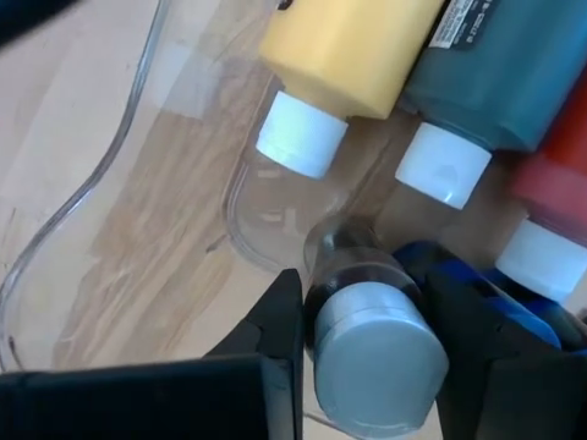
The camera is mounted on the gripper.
How about the white cap at pixel (444, 163), does it exceed 1 centimeter across? Yes.
